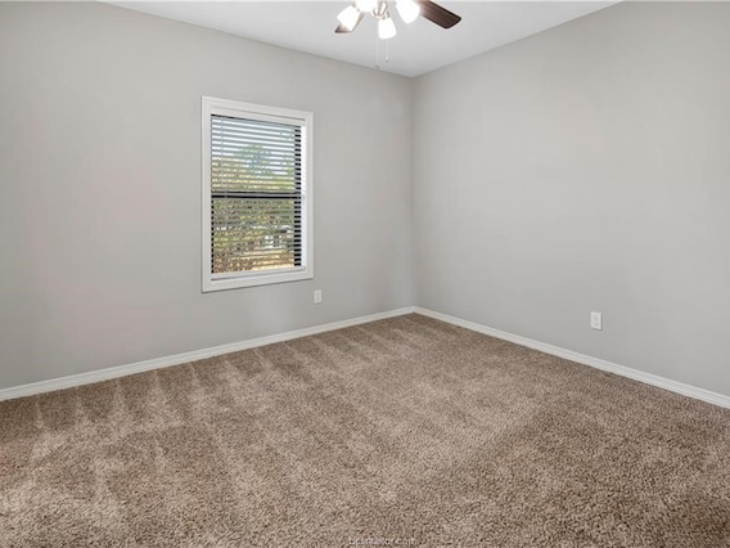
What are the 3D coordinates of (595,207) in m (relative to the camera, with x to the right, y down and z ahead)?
(1.69, -0.48, 3.16)

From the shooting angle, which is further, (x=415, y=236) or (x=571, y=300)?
(x=415, y=236)

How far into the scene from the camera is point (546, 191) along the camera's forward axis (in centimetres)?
349

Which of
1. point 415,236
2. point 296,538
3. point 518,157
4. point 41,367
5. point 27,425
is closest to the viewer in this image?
point 296,538

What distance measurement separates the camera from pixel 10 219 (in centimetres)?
280

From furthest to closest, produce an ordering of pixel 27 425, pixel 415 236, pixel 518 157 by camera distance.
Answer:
pixel 415 236, pixel 518 157, pixel 27 425

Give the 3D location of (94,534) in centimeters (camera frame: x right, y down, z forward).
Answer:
(-97, 94, 163)

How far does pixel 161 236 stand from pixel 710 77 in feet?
12.2

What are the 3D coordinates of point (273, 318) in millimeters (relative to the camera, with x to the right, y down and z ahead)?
(-807, 392, 3947)

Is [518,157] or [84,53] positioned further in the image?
[518,157]

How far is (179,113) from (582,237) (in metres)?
3.15

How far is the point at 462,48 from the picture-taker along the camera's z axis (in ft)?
12.4

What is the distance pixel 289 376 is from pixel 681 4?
136 inches

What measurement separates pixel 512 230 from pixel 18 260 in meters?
3.58

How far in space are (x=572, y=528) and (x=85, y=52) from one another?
3.78 metres

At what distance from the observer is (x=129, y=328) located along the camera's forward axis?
3247mm

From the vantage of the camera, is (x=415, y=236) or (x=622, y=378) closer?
(x=622, y=378)

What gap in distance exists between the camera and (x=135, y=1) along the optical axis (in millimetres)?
3010

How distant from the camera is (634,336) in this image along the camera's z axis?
118 inches

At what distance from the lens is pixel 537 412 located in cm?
253

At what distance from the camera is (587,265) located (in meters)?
3.25

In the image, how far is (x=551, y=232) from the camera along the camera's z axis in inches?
137

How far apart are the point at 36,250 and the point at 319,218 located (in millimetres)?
2104
